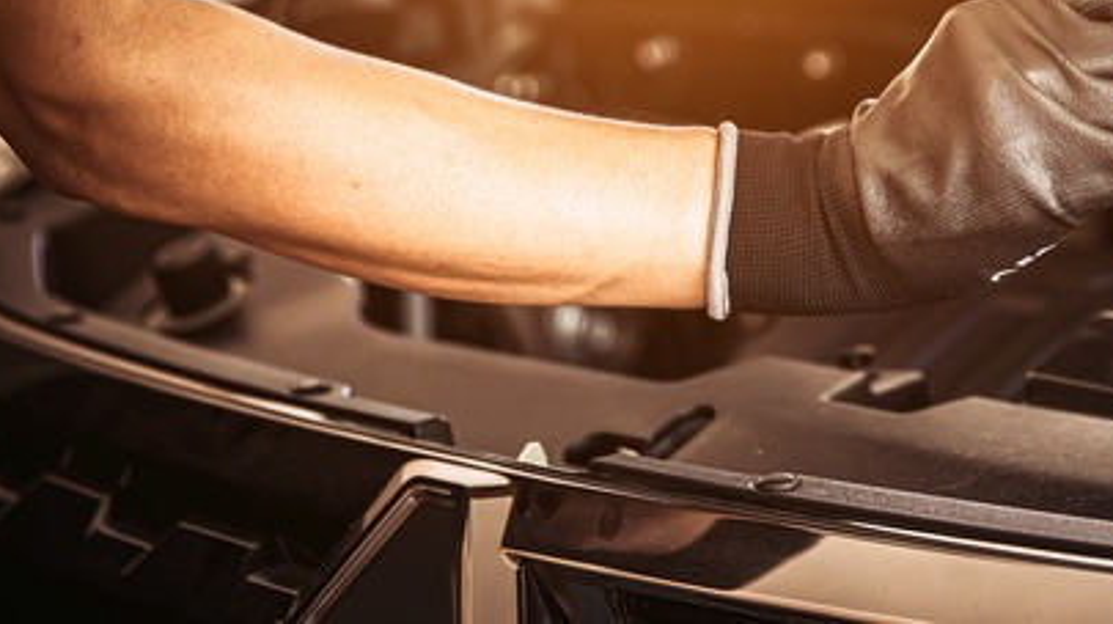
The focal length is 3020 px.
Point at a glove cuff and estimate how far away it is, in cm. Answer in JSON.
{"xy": [801, 232], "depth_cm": 106.1}
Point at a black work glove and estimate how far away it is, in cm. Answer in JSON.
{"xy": [1012, 133], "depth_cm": 102.1}
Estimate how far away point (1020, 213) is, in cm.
103.5
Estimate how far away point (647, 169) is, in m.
1.067
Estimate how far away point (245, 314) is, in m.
1.346
